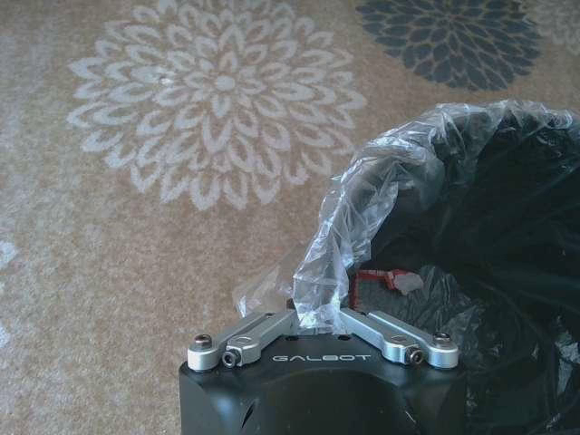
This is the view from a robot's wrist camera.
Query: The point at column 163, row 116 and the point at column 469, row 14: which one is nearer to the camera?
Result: point at column 163, row 116
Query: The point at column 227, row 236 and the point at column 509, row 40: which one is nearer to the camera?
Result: point at column 227, row 236
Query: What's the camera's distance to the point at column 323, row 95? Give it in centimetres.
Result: 57.9
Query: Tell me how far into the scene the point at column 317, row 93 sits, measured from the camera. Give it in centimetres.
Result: 57.9
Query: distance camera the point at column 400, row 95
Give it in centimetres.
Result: 60.3
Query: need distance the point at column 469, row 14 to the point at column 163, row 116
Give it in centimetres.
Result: 63.8
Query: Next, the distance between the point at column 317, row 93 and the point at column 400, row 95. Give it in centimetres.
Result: 14.4
